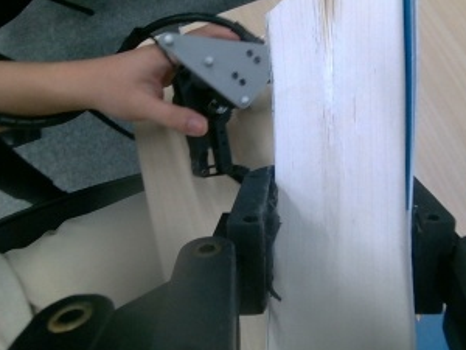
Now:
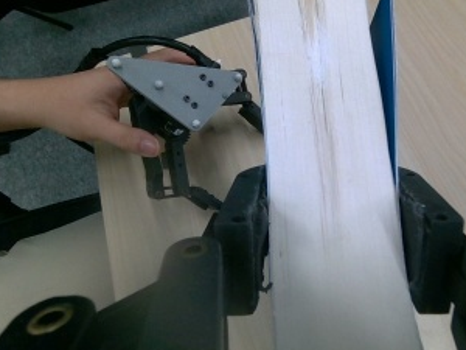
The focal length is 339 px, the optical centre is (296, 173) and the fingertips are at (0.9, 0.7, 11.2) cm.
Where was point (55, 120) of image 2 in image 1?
[104, 101]
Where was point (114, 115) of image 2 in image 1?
[159, 95]
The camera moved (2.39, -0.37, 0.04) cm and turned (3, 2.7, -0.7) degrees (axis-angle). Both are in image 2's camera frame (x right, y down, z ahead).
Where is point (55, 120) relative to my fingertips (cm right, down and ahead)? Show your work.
Same point in image 1: (104, 101)
Lens distortion: small
With the camera's turn undone = (104, 101) rotated by (-3, -2.7, 0.7) degrees = (85, 115)
Shift in x = 85 - 55 = 30 px
Pixels from centre = 85 - 296 = -211 px
Depth = (focal length · move right - pixels from centre · move ahead) / shift = (339 · 2.39 - (-211) · 0.04) / 30 = (810.21 - (-8.44)) / 30 = 818.65 / 30 = 27.3 cm
Right of the camera ≈ -19.6 cm
Down from the camera ≈ -4.3 cm
Offset = (right, down, depth) - fingertips = (-19.6, -4.3, 27.3) - (0.9, 0.7, 11.2) = (-20.5, -5.0, 16.1) cm
Between the fingers? no
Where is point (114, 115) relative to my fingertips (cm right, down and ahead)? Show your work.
Same point in image 1: (159, 95)
Lens distortion: small
With the camera's turn undone = (159, 95) rotated by (-3, -2.7, 0.7) degrees = (143, 110)
Shift in x = 143 - 114 = 29 px
Pixels from centre = 143 - 296 = -153 px
Depth = (focal length · move right - pixels from centre · move ahead) / shift = (339 · 2.39 - (-153) · 0.04) / 29 = (810.21 - (-6.12)) / 29 = 816.33 / 29 = 28.1 cm
Right of the camera = (x - centre x) · depth / focal length = (114 - 296) · 28.1 / 339 = -15.1 cm
Down from the camera = (y - centre y) · depth / focal length = (115 - 173) · 28.1 / 339 = -4.8 cm
Offset = (right, down, depth) - fingertips = (-15.1, -4.8, 28.1) - (0.9, 0.7, 11.2) = (-16.0, -5.5, 16.9) cm
Between the fingers? no
